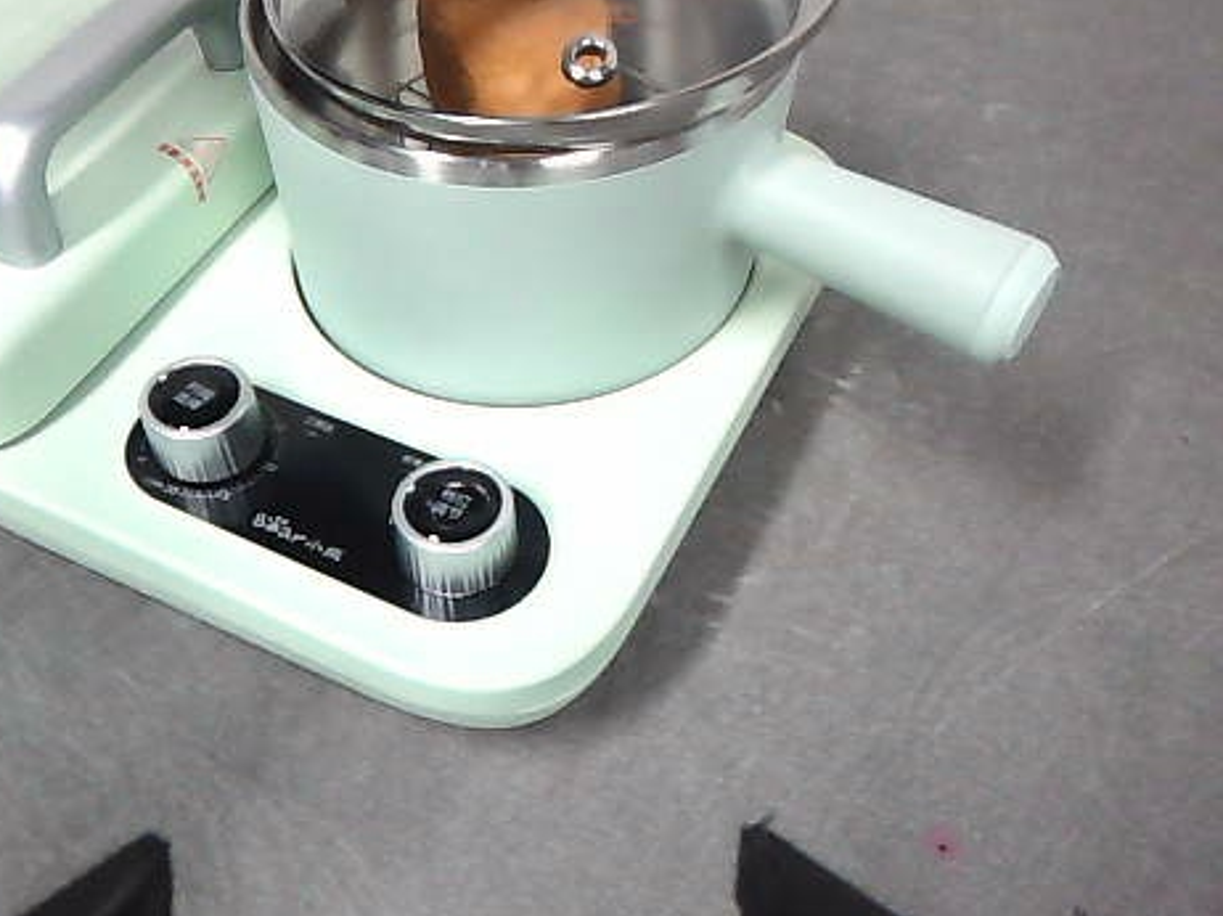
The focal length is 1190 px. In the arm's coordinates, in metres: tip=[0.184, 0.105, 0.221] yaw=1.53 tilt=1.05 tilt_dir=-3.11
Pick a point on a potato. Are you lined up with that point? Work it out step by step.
Potato: at (509, 27)
Spot straight below the gripper: below the image
Error right in the image ~ 0.008 m
Error up in the image ~ 0.270 m
Image right, in the arm's axes = (cos(yaw), sin(yaw)) = (cos(1.53), sin(1.53)) = (0.041, 0.999)
Image up, in the arm's axes = (-sin(yaw), cos(yaw)) = (-0.999, 0.041)
Move = error right * image right + error up * image up = 0.008 * (0.041, 0.999) + 0.270 * (-0.999, 0.041) = (-0.269, 0.019) m
Goal = tip + move = (0.184, 0.105) + (-0.269, 0.019) = (-0.085, 0.124) m
Length of the move = sqrt((-0.269)**2 + 0.019**2) = 0.270 m
Lined up (within 0.02 m)? 0.270 >= 0.02, so no
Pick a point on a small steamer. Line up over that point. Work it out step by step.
Small steamer: at (504, 247)
Spot straight below the gripper: below the image
Error right in the image ~ 0.003 m
Error up in the image ~ 0.211 m
Image right, in the arm's axes = (cos(yaw), sin(yaw)) = (cos(1.53), sin(1.53)) = (0.041, 0.999)
Image up, in the arm's axes = (-sin(yaw), cos(yaw)) = (-0.999, 0.041)
Move = error right * image right + error up * image up = 0.003 * (0.041, 0.999) + 0.211 * (-0.999, 0.041) = (-0.211, 0.012) m
Goal = tip + move = (0.184, 0.105) + (-0.211, 0.012) = (-0.027, 0.117) m
Length of the move = sqrt((-0.211)**2 + 0.012**2) = 0.211 m
Lined up to begin with (within 0.02 m)? 0.211 >= 0.02, so no
